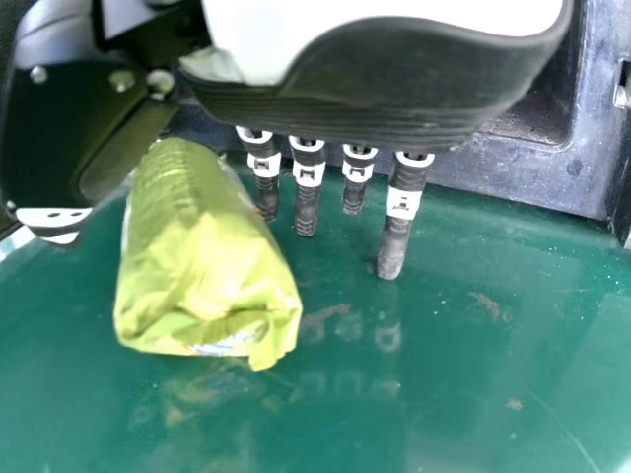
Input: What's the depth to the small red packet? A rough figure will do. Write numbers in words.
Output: small red packet not found
